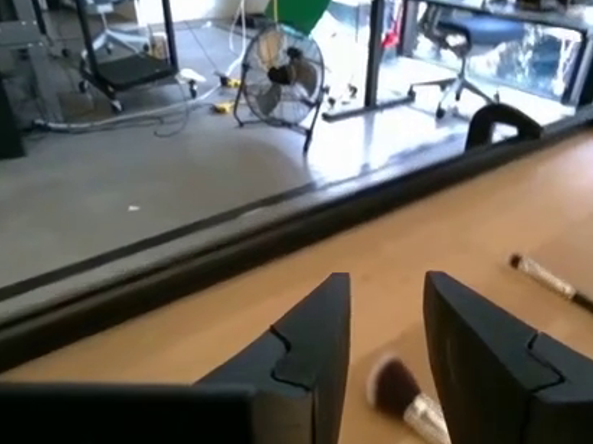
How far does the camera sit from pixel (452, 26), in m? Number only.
2.77
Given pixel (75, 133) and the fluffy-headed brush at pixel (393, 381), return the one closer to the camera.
fluffy-headed brush at pixel (393, 381)
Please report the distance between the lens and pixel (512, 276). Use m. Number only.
0.31
